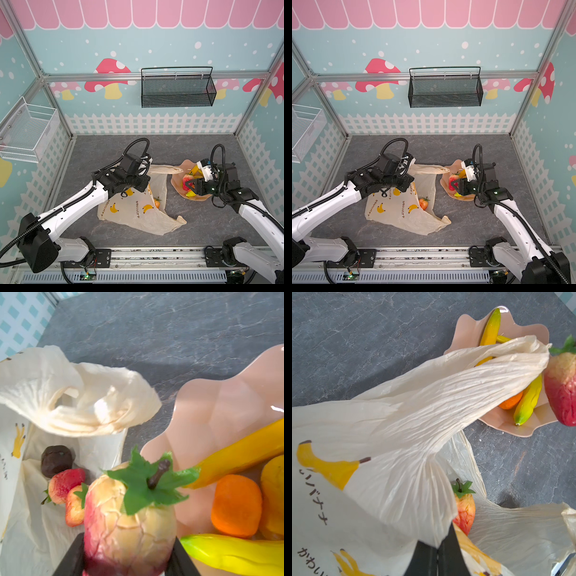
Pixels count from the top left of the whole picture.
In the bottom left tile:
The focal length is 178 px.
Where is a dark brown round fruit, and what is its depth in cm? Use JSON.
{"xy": [58, 459], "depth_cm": 33.8}
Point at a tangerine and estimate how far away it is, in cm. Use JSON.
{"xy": [236, 506], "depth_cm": 17.3}
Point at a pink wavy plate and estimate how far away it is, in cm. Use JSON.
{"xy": [220, 407], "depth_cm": 22.9}
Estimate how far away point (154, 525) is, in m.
0.076
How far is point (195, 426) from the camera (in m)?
0.235
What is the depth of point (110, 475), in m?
0.083
